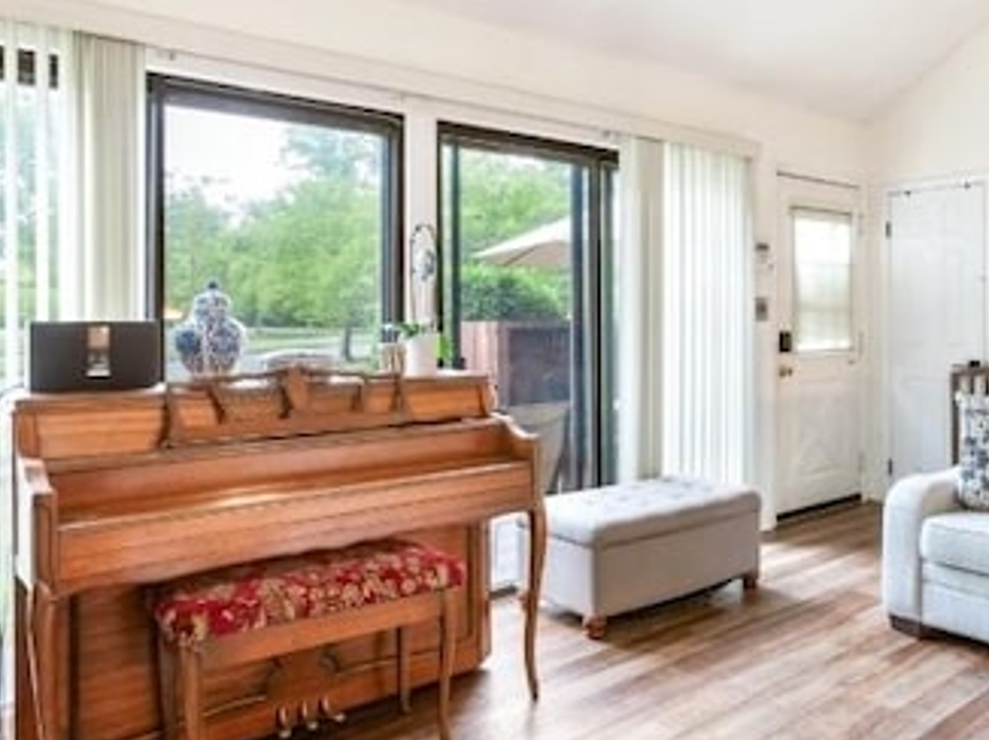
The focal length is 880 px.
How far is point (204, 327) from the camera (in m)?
2.537
